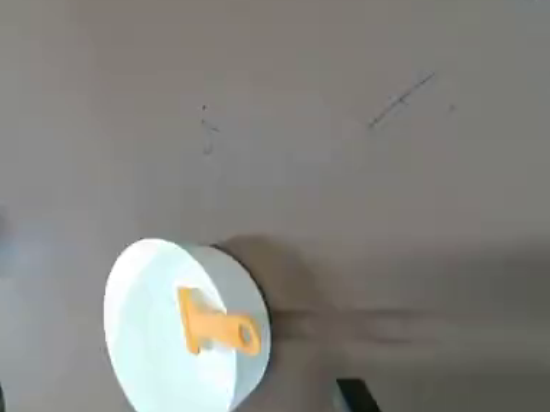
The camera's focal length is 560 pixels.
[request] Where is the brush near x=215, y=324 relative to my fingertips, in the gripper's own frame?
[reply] right by 13 mm, down by 36 mm and forward by 143 mm
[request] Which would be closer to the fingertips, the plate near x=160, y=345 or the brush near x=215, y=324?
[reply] the brush
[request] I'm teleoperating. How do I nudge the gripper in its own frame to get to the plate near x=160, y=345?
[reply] left by 22 mm, down by 72 mm and forward by 203 mm
